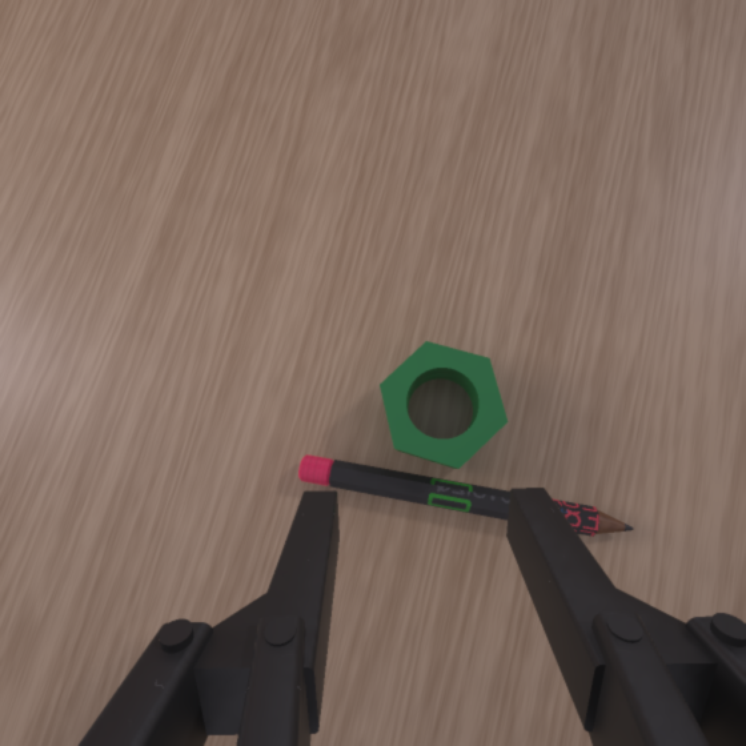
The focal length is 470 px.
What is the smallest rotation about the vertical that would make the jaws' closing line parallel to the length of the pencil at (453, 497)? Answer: 11 deg
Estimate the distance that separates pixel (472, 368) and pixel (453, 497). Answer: 2 in
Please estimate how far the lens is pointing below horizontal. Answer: 77 deg
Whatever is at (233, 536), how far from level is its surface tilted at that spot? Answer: 0 deg
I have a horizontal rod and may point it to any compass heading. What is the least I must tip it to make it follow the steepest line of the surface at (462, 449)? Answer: 0 deg
